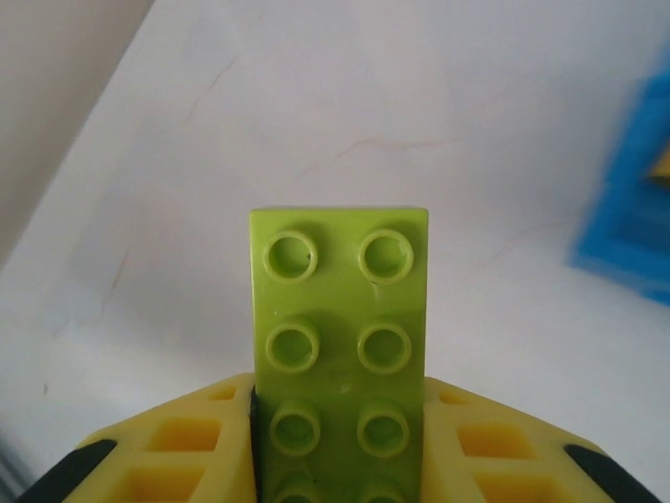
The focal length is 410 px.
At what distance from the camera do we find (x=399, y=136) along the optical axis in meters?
0.358

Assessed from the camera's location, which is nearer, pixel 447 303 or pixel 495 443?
pixel 495 443

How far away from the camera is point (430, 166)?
338 mm

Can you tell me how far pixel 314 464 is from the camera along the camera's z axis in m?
0.077

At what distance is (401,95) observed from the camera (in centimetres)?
37.0

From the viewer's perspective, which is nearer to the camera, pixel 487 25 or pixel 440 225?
pixel 440 225

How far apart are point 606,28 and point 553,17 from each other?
42 mm

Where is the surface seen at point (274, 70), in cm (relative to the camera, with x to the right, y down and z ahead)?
(-6.3, -19.6, 44.3)

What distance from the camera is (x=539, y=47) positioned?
0.333 metres

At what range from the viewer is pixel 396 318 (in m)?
0.074

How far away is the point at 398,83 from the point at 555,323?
243 millimetres

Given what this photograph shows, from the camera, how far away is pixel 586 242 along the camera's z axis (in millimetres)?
220

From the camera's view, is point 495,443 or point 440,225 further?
point 440,225

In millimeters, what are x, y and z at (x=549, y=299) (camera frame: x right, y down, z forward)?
(145, 32, 275)

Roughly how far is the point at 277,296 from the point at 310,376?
0.016m

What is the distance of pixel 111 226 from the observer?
18.33 inches

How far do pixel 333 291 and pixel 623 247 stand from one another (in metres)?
0.212

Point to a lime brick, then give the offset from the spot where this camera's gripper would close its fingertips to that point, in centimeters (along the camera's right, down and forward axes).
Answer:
[338, 304], offset (0.0, -2.4, -1.9)
